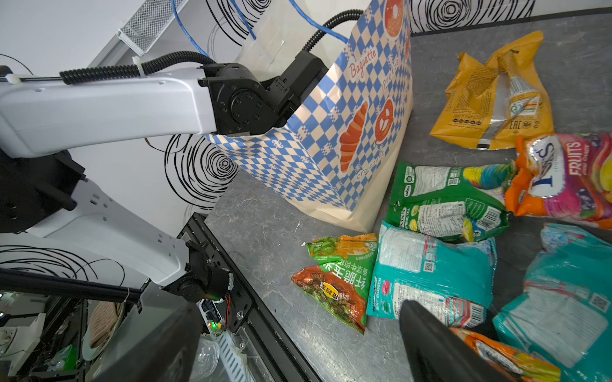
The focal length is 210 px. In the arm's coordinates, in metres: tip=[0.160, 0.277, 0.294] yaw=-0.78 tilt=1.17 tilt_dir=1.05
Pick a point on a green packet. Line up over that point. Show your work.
Green packet: pixel (447, 203)
Spot straight below the gripper: (404, 340)
Gap right in the image ~ 0.103 m
Gap up in the image ~ 0.139 m
Image right, in the arm's axes = (cos(yaw), sin(yaw)) = (cos(-0.78), sin(-0.78)) = (0.711, -0.703)
Image up, in the arm's axes = (-sin(yaw), cos(yaw)) = (0.703, 0.711)
Move = gap right * image right + gap up * image up = 0.103 * (0.711, -0.703) + 0.139 * (0.703, 0.711) = (0.171, 0.026) m
Target = tip + move = (0.160, 0.277) + (0.171, 0.026) = (0.331, 0.303) m
Distance to move = sqrt(0.171**2 + 0.026**2) = 0.173 m
Lined up already (within 0.02 m)? 0.173 >= 0.02, so no
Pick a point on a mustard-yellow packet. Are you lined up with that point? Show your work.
Mustard-yellow packet: pixel (498, 102)
Spot straight below the gripper: (404, 340)
Gap right in the image ~ 0.221 m
Gap up in the image ~ 0.276 m
Image right, in the arm's axes = (cos(yaw), sin(yaw)) = (cos(-0.78), sin(-0.78)) = (0.711, -0.703)
Image up, in the arm's axes = (-sin(yaw), cos(yaw)) = (0.703, 0.711)
Move = gap right * image right + gap up * image up = 0.221 * (0.711, -0.703) + 0.276 * (0.703, 0.711) = (0.351, 0.041) m
Target = tip + move = (0.160, 0.277) + (0.351, 0.041) = (0.511, 0.318) m
Distance to move = sqrt(0.351**2 + 0.041**2) = 0.353 m
Lined up (within 0.02 m)? 0.353 >= 0.02, so no
